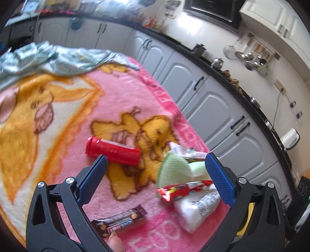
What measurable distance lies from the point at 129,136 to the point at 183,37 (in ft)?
5.633

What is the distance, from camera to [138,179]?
0.190 m

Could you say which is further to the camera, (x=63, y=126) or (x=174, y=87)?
(x=174, y=87)

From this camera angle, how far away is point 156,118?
0.320 metres

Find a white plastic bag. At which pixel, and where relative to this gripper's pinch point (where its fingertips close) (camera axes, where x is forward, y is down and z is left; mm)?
(196, 209), offset (9, 97, -63)

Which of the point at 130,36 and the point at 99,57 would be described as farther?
the point at 130,36

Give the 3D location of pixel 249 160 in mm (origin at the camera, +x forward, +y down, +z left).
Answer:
(601, 259, -649)

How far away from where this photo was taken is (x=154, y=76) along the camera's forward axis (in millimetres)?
1122

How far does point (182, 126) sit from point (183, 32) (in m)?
1.654

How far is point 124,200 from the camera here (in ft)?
0.501

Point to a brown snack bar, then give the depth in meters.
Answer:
(120, 219), 0.120 meters

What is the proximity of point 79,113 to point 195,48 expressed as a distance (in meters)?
1.360

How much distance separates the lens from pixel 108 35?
1.108m

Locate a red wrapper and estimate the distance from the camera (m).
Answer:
(182, 190), 0.157 m

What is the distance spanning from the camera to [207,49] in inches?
45.53

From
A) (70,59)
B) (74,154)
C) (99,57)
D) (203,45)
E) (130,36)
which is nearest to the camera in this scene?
(74,154)

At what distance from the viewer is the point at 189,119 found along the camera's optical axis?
36.57 inches

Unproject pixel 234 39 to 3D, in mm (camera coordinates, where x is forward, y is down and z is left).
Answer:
(871, -953, -904)

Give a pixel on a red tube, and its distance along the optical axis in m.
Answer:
[113,151], 0.176 m

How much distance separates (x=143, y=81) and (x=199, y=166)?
363mm

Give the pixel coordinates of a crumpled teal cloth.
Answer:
(54,60)

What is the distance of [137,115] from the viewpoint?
0.975ft

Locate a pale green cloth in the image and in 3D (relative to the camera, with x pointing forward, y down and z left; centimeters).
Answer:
(174, 171), at (18.4, 7.8, -3.2)
